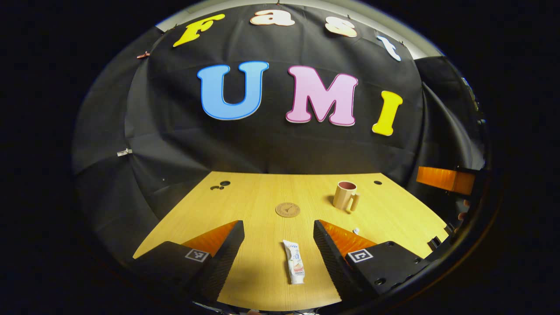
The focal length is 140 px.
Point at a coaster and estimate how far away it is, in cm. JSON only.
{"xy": [287, 209], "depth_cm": 47.3}
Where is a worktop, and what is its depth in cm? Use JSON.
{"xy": [262, 192], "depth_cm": 58.1}
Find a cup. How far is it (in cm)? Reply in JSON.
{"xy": [345, 196], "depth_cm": 45.6}
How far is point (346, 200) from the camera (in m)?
0.46
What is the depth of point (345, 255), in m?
0.07
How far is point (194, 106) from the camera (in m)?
0.54
